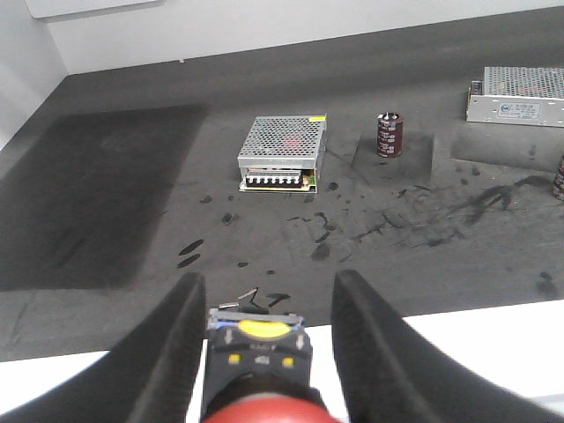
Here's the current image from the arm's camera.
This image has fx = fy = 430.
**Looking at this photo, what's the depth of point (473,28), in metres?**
about 0.879 m

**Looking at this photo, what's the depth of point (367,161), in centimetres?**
about 55.4 cm

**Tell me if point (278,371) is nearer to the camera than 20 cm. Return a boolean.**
true

